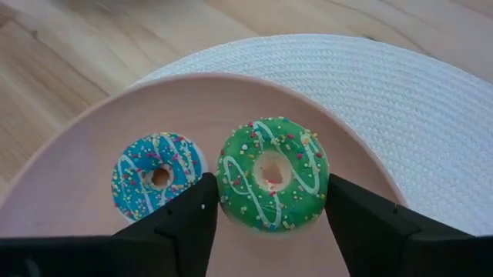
Prompt: which way from the pink plate at (93, 146) is the gripper in the image, left or right?
Response: Right.

Prompt: With a reach of 7.9 centimeters from the fingertips, would the gripper be able to touch the small blue mini donut at (158, 176) without moving the arm? (yes/no)
Response: Yes.

Prompt: Can you tell me whether moving the gripper 3.9 centimeters forward would bring its fingertips beyond the pink plate at (93, 146)? (yes/no)
Response: Yes.

Prompt: Left or right: which way does the green sprinkled donut at (271, 173) travel to reach the small blue mini donut at (158, 176) in this shot?
Response: Left.

